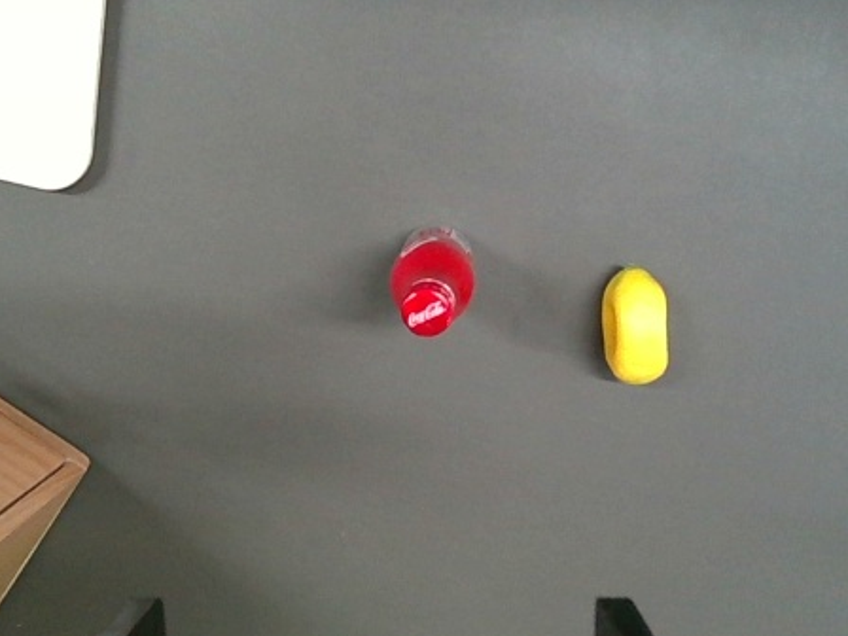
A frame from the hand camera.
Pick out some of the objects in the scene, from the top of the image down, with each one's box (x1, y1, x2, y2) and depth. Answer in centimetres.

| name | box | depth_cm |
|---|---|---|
| red coca-cola bottle | [390, 227, 475, 337] | 38.6 |
| yellow oblong object | [602, 267, 668, 384] | 50.4 |

